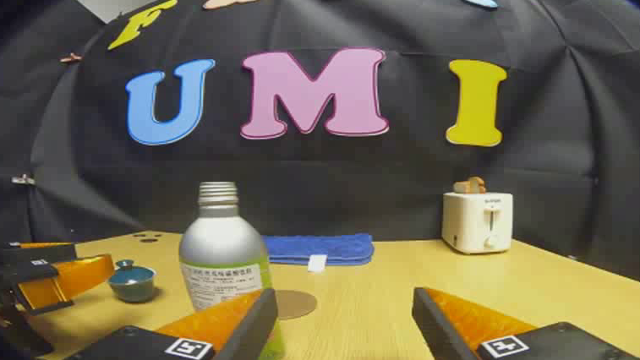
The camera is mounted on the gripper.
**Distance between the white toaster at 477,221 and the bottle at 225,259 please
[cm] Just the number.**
48.0

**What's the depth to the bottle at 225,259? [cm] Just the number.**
14.9

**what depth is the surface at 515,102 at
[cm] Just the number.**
55.2

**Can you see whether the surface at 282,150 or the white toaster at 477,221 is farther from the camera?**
surface at 282,150

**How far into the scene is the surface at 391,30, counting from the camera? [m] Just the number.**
0.599

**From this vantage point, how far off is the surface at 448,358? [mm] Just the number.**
72

